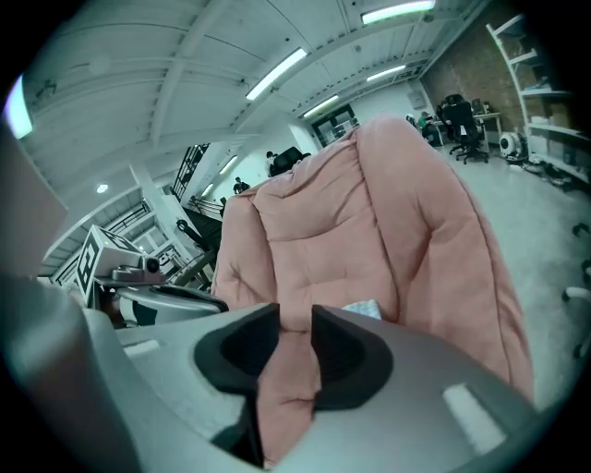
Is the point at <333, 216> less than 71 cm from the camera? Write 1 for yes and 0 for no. 1
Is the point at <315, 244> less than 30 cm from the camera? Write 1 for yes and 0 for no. 0
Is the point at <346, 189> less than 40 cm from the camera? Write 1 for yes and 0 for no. 1
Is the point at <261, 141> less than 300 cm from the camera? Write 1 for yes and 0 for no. 0
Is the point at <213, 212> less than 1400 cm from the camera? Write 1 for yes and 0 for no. 1
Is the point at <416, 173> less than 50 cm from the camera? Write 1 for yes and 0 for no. 1
